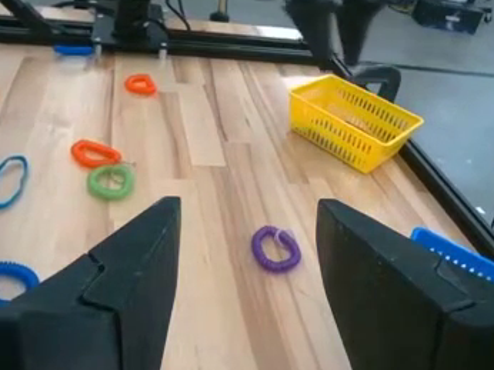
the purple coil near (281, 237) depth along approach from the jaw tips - 29.9 centimeters
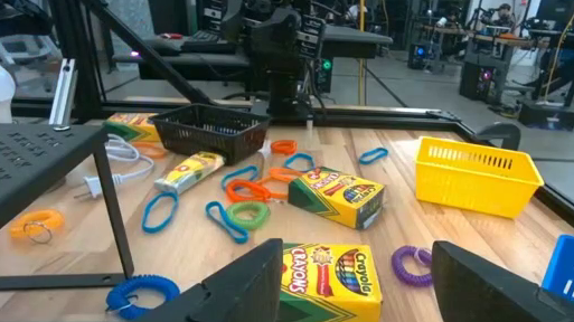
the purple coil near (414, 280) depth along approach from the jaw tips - 18.5 centimeters
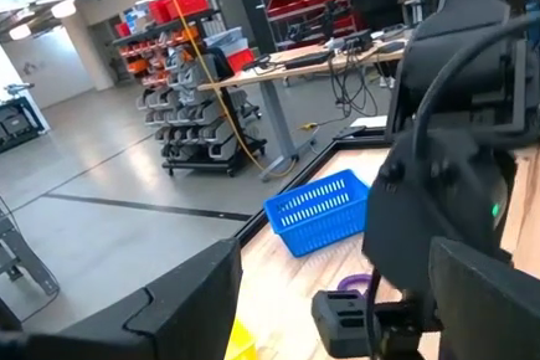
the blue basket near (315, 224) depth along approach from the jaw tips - 41.2 centimeters
